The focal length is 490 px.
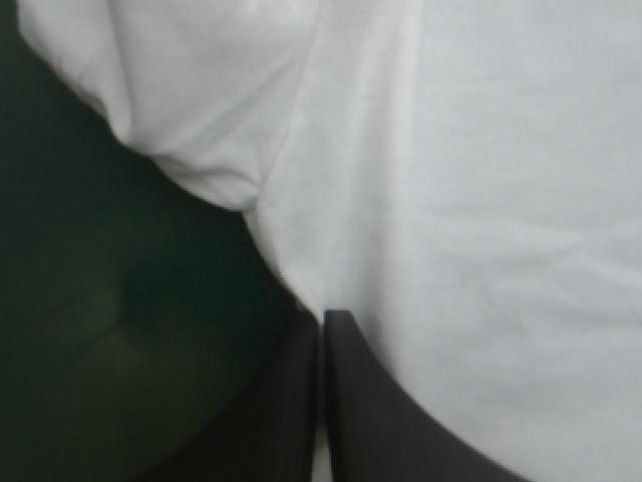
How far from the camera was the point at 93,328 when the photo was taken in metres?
0.123

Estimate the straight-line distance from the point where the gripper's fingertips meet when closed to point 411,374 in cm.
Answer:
2.5

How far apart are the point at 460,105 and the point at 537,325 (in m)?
0.061

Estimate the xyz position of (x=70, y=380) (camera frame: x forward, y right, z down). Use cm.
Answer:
(12.4, -6.1, 4.1)

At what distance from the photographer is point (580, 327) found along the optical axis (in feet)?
0.429

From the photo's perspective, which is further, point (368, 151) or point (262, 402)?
point (368, 151)

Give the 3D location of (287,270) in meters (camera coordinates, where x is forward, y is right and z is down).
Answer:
(0.122, -0.007, 0.013)

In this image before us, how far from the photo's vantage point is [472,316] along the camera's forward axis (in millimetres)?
129

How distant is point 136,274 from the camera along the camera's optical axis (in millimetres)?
122

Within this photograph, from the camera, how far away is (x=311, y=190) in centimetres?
12.6

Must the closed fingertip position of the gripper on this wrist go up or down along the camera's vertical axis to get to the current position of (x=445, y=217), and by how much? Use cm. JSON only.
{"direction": "up", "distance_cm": 3.1}

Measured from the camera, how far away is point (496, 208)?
131 mm

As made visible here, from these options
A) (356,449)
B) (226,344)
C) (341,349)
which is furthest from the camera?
(226,344)

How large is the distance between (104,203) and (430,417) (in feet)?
0.289

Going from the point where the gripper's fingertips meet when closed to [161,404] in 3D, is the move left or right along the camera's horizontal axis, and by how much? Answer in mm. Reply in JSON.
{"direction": "left", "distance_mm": 40}

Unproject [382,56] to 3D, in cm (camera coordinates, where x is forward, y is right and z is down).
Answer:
(13.0, 1.7, -4.2)

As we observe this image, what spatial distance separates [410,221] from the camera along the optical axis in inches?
5.04

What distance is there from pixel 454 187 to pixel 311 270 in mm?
44

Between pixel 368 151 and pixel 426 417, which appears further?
pixel 368 151

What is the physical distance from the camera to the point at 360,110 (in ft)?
0.422

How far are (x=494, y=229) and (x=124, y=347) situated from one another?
0.099m

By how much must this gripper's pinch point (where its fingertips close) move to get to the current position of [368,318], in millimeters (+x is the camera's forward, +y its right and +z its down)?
(5, 12, -6)

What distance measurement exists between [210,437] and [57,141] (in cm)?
8.3

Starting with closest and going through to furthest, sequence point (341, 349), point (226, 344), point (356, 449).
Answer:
point (356, 449) → point (341, 349) → point (226, 344)

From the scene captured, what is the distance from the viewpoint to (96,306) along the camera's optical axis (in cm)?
12.2

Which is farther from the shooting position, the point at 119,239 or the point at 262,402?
the point at 119,239

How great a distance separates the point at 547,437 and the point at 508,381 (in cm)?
1.7
